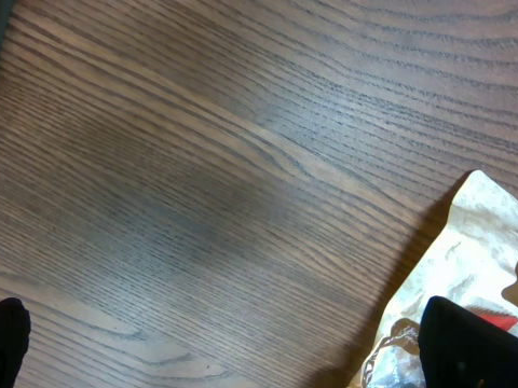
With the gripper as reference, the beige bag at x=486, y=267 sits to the right.
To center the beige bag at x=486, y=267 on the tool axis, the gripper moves 0.150 m to the right and 0.047 m down.
